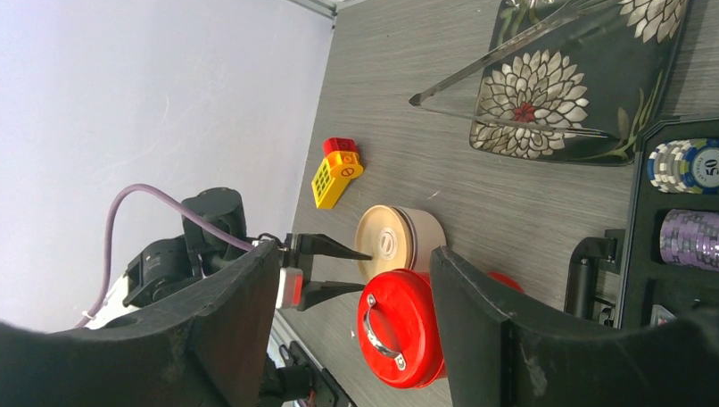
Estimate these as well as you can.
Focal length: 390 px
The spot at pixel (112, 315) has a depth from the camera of 0.44 m.
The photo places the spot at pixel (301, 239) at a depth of 0.45 m.
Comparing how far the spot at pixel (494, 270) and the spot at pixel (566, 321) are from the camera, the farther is the spot at pixel (494, 270).
